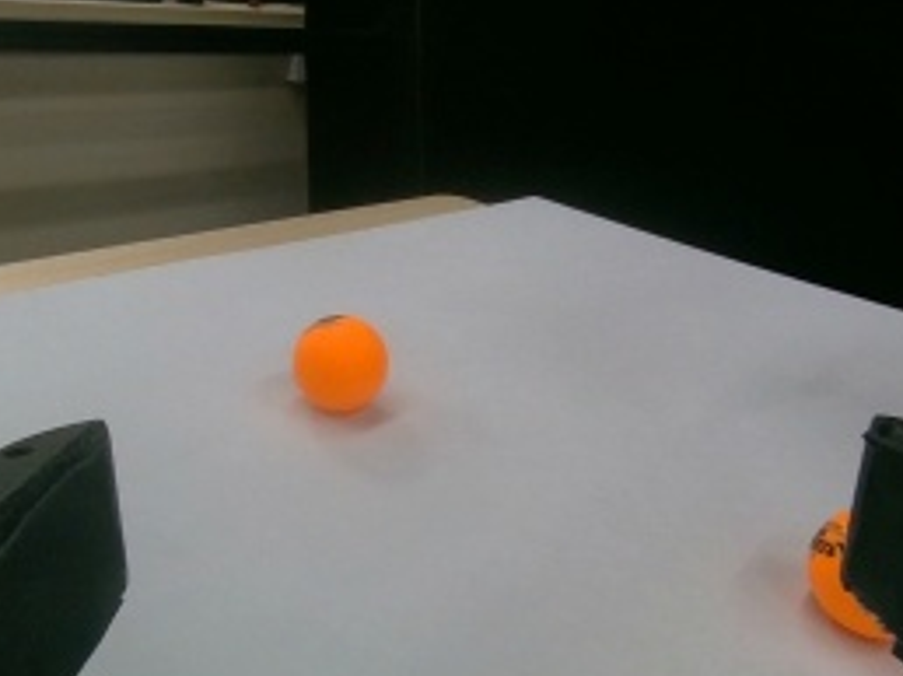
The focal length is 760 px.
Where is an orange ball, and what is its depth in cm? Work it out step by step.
Pixel: (341, 359)
Edges: (341, 316), (341, 411)
Span in the image = 411 - 316 = 95 px
Physical span ~ 3.8 cm
Depth = focal length * physical span / span in the image = 760 * 3.8 / 95 = 30.4 cm
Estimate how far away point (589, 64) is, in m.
1.111
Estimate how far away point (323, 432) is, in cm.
31.0
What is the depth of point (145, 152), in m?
1.570
